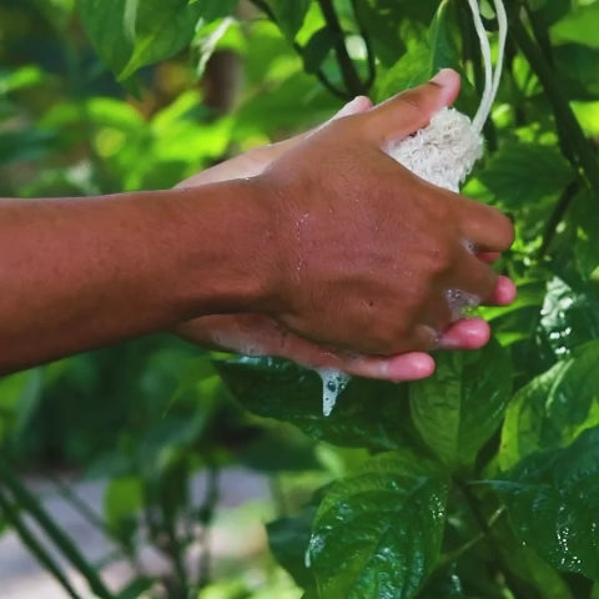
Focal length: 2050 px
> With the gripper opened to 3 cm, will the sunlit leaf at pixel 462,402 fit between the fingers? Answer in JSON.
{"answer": false}
